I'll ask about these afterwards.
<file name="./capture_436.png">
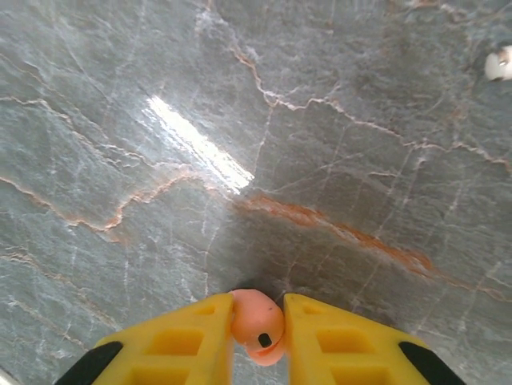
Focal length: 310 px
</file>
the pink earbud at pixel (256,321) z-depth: 9 centimetres.
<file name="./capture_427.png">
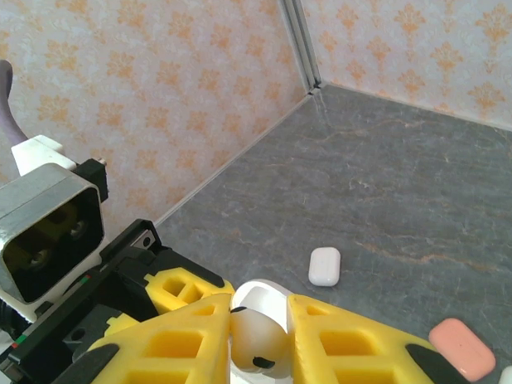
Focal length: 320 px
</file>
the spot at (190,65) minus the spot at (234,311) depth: 59 centimetres.
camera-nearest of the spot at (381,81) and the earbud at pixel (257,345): The earbud at pixel (257,345).
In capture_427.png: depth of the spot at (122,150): 67 centimetres.
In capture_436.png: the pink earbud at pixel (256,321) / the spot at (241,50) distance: 7 centimetres.
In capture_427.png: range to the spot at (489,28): 47 centimetres.
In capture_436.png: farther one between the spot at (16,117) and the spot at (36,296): The spot at (36,296).
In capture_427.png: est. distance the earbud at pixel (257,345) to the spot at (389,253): 42 centimetres.
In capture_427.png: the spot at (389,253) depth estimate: 46 centimetres.
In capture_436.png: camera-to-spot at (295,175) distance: 8 centimetres.
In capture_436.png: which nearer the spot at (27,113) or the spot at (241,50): The spot at (241,50).
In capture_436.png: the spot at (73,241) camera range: 12 centimetres.
